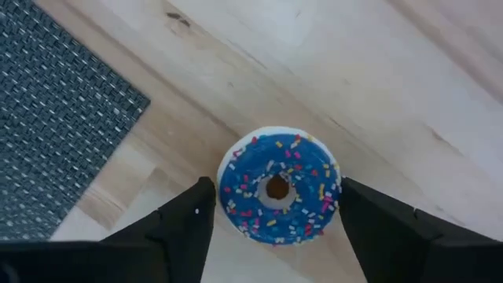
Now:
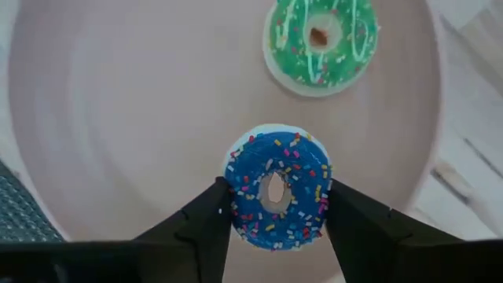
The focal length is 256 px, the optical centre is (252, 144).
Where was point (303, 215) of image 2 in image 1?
moved
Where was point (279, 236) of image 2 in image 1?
moved
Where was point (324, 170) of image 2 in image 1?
moved
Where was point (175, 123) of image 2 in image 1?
out of view
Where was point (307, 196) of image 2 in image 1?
moved
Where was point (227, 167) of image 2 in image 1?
moved
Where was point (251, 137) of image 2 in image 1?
moved
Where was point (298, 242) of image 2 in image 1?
moved
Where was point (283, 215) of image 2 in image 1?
moved
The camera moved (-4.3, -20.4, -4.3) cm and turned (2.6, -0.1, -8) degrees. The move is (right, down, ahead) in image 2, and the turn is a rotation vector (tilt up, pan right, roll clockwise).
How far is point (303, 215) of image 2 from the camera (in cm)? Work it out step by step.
Match in image 1: it moved, so can't triangulate
Depth ~ 9.4 cm
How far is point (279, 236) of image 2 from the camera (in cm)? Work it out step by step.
Match in image 1: it moved, so can't triangulate
Depth ~ 9.4 cm
